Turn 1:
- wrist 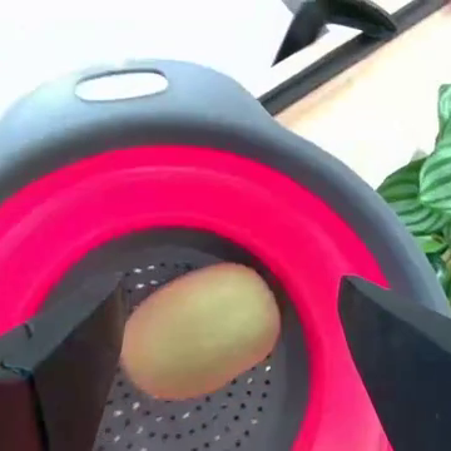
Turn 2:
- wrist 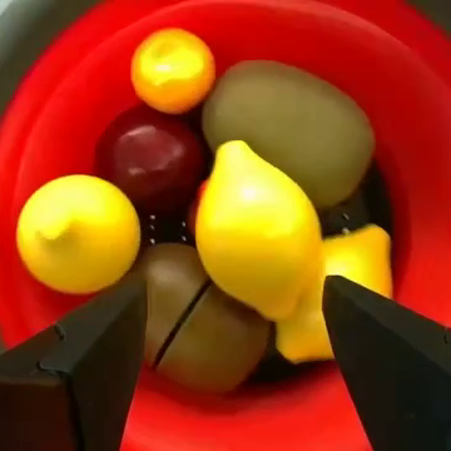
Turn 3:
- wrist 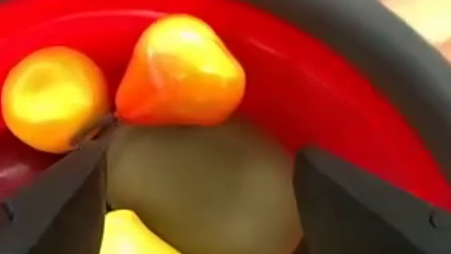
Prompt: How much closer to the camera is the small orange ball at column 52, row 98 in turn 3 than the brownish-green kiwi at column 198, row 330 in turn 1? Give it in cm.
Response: 3.1

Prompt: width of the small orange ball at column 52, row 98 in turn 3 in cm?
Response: 3.1

